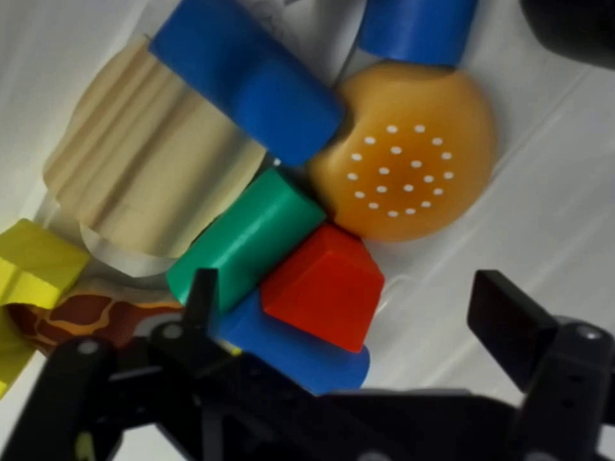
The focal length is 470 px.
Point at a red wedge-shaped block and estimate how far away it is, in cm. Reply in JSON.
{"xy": [327, 285], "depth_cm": 16.4}
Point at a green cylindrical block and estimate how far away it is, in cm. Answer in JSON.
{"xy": [251, 234], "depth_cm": 16.7}
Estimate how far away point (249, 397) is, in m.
0.09
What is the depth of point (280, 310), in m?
0.17
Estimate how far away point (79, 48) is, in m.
0.16
